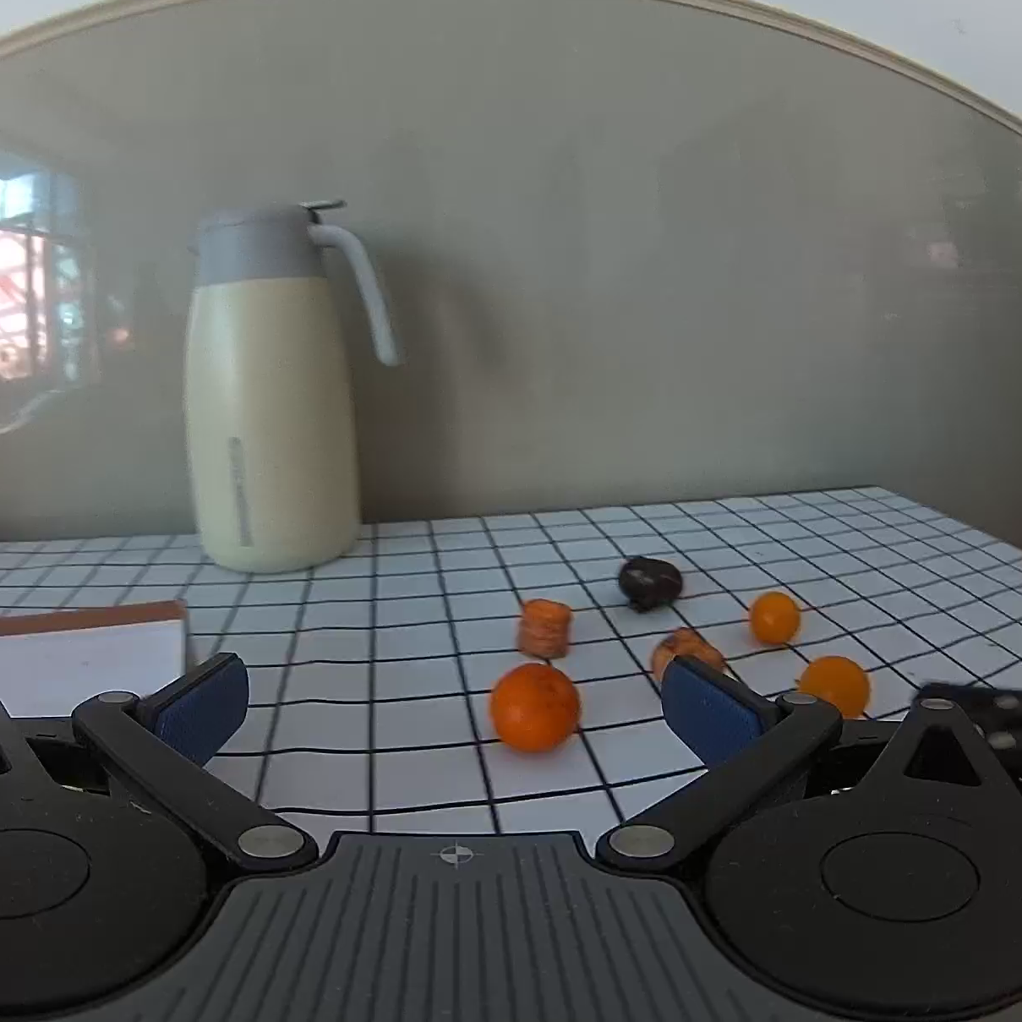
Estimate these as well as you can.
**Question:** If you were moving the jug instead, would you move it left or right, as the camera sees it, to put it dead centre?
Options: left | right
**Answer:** right

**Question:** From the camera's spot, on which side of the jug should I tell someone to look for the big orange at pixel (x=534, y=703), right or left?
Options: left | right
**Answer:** right

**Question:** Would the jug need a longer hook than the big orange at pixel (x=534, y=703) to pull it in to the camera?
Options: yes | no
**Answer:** yes

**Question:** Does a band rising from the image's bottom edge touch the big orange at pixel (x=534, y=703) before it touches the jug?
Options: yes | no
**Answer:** yes

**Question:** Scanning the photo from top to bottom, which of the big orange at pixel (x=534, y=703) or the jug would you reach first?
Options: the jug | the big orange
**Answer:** the jug

